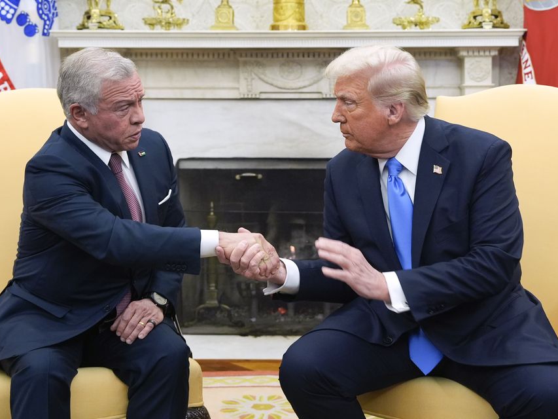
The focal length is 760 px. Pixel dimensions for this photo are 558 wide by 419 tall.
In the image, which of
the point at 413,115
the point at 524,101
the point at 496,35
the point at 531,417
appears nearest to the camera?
the point at 531,417

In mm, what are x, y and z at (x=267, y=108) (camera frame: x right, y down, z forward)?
(-58, -527, 3965)

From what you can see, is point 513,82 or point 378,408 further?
point 513,82

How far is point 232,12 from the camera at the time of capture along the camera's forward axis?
3.83 metres

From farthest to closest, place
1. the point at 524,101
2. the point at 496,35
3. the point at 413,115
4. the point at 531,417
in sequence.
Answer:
the point at 496,35 → the point at 524,101 → the point at 413,115 → the point at 531,417

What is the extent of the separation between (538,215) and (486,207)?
1.55ft

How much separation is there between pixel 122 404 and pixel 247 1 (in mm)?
2608

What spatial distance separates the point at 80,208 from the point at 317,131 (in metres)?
2.20

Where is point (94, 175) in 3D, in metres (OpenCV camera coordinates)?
(-0.49, -0.09, 2.01)

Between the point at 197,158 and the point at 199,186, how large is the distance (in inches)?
6.0

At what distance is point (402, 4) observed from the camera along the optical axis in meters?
3.92

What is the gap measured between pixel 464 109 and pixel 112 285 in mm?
1247

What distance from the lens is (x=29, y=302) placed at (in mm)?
1985

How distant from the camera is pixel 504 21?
12.6ft

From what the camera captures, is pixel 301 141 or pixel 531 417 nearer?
pixel 531 417

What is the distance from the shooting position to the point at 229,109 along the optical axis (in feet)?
13.0

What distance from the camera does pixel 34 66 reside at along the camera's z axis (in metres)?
3.66

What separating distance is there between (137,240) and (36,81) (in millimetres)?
2050

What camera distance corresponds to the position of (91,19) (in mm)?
3775

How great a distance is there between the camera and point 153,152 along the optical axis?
2.25 metres

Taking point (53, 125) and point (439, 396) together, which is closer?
point (439, 396)

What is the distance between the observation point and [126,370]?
6.17ft

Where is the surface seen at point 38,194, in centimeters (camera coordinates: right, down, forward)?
(-62, -4, 195)
